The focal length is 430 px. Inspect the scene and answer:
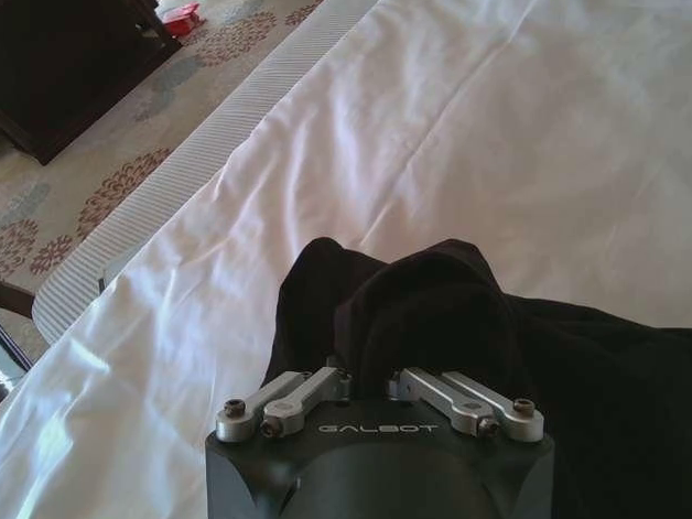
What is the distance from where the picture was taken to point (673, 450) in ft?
0.692

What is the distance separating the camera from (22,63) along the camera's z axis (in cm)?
238.8

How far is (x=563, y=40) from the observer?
43.8cm

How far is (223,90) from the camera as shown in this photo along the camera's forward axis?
2.215 meters

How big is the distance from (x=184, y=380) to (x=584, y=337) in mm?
303

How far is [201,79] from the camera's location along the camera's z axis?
94.78 inches

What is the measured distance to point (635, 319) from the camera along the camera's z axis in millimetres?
270

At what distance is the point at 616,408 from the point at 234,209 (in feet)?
1.302

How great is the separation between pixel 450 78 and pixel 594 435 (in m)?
0.372

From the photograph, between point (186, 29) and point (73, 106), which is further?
point (186, 29)

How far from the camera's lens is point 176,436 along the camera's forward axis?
0.332 metres

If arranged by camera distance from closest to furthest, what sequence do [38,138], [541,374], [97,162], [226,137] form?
[541,374], [226,137], [97,162], [38,138]

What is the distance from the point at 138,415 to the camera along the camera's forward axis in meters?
0.359

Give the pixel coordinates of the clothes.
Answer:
[434,304]

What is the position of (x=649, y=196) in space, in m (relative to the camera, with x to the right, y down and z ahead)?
(0.219, -0.045, 0.311)

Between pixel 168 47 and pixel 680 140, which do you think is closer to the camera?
pixel 680 140

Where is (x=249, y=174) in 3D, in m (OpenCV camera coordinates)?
(-0.115, -0.101, 0.514)

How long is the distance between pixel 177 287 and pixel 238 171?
0.543ft
